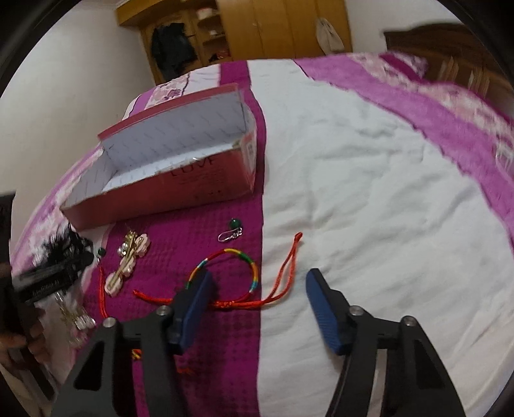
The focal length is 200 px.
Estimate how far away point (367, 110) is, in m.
0.29
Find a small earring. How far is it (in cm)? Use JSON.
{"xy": [234, 225], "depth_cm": 15.1}
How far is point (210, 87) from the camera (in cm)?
85.2
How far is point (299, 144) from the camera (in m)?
0.22
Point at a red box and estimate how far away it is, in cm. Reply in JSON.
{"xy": [188, 151], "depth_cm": 27.5}
